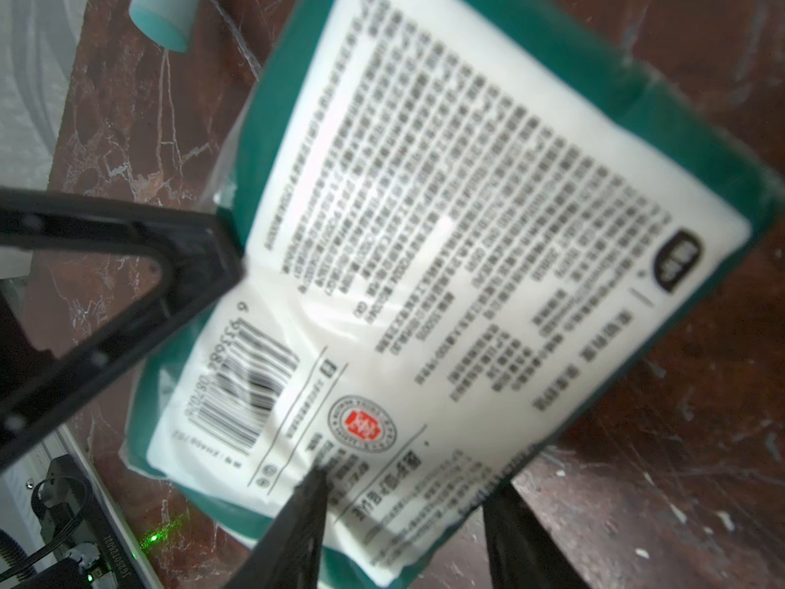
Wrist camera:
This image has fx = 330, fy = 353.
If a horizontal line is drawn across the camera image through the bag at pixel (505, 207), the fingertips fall below it.
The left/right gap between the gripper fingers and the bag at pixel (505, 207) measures 1.9 cm to the right.
